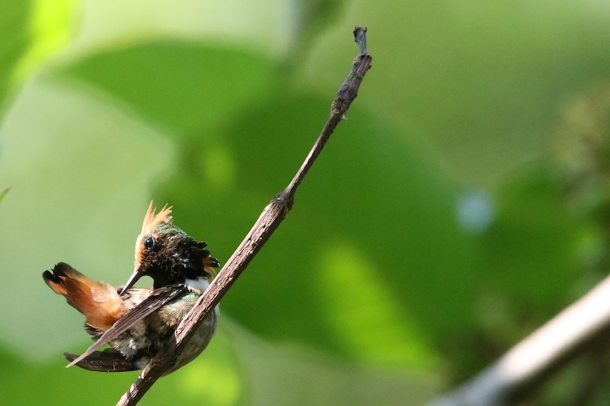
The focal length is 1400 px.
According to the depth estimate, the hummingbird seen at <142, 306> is 321 mm from the camera.
